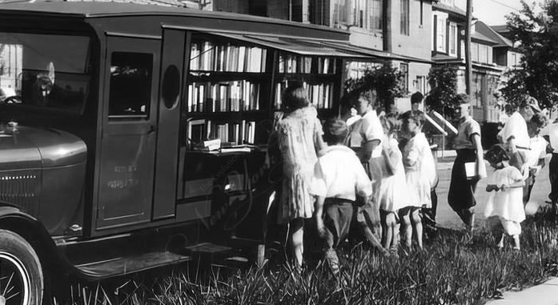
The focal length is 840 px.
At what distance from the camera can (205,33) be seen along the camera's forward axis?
7.33 metres

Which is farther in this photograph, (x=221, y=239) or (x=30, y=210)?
(x=221, y=239)

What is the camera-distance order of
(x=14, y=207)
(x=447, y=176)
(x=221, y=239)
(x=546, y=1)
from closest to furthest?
(x=14, y=207) < (x=221, y=239) < (x=447, y=176) < (x=546, y=1)

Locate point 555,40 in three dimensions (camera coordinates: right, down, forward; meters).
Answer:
(13.00, -5.27, 40.28)

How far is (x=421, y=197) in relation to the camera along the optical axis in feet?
31.0

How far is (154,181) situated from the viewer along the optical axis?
6970mm

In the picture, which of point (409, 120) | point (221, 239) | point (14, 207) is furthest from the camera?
point (409, 120)

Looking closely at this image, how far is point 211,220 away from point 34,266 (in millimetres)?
2246

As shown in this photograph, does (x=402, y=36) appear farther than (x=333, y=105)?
Yes

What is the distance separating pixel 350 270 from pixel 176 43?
241 centimetres

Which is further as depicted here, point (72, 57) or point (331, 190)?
point (331, 190)

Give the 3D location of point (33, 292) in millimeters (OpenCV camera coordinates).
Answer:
(-1682, 960, 5719)

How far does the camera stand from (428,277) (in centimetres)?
690

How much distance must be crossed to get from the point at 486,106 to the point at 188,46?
5517cm

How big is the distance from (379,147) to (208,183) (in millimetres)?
2186

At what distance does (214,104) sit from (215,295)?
2.42m

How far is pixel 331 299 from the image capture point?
587cm

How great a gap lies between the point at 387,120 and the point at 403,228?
1251mm

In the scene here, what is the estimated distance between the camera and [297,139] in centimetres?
761

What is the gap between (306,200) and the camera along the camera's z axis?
760 cm

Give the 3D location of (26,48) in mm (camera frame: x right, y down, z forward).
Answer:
(-2017, -833, 6680)

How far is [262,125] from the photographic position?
8.42 metres

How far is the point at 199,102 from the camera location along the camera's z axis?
7589 mm
